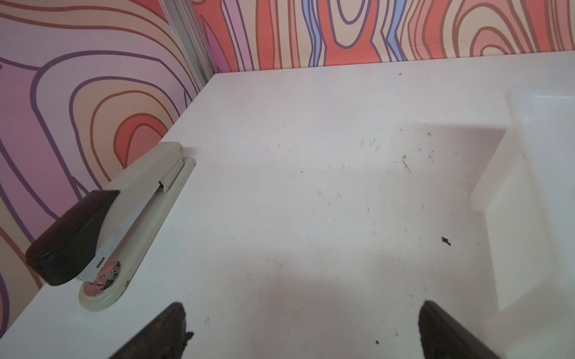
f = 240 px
I'd like to know which is nearer the camera: the surface at x=140, y=301 or the surface at x=99, y=20.
Answer: surface at x=140, y=301
Can you tell how far the surface at x=91, y=70 is from the camera in centimetres? Digits only.
Answer: 30.5
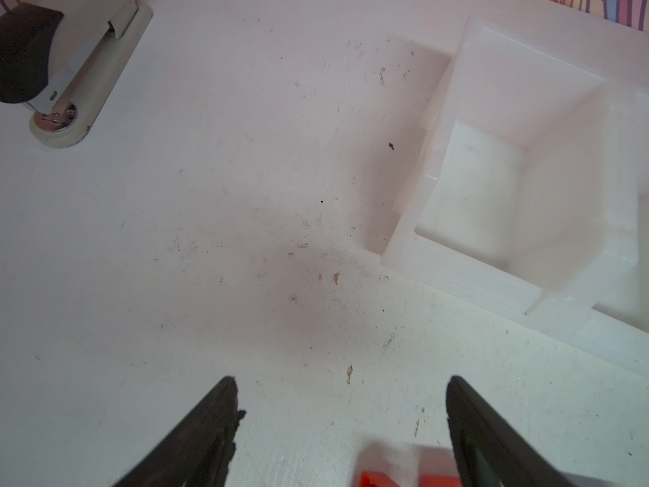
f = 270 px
I'd like to know which is nearer the camera: the surface at x=121, y=173 or the surface at x=73, y=315.
Answer: surface at x=73, y=315
Can you tell how far the surface at x=200, y=459 is from the camera in centimetres? Digits only.
Answer: 7.4
